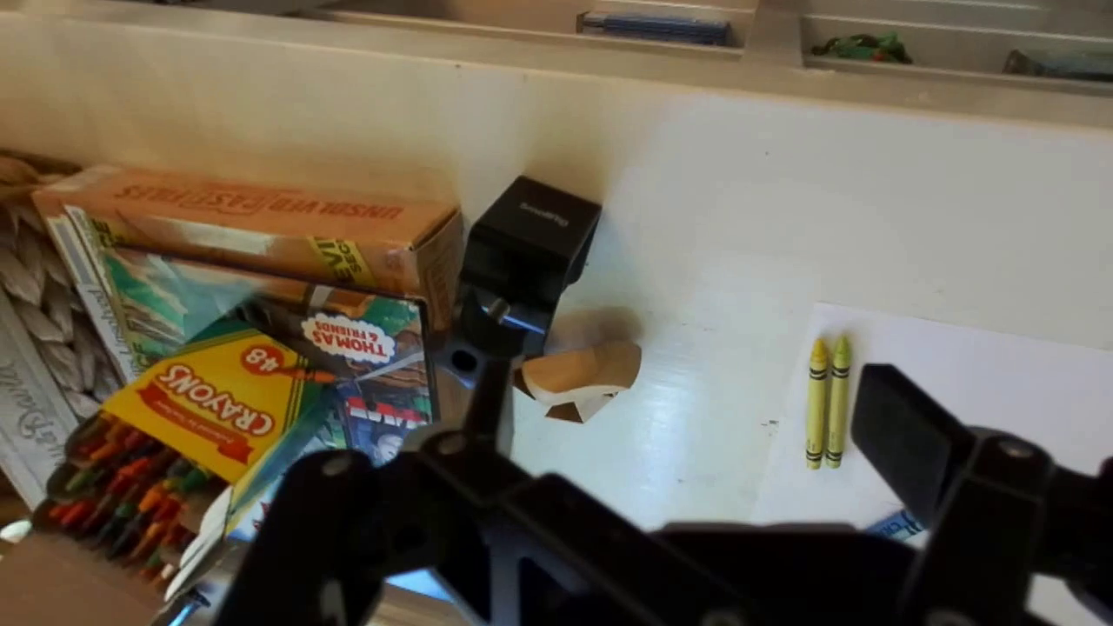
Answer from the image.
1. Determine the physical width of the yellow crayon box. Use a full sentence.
The yellow crayon box is roughly 81mm across.
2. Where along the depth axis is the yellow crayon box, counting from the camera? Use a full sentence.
The camera sees the yellow crayon box at a depth of 324mm.
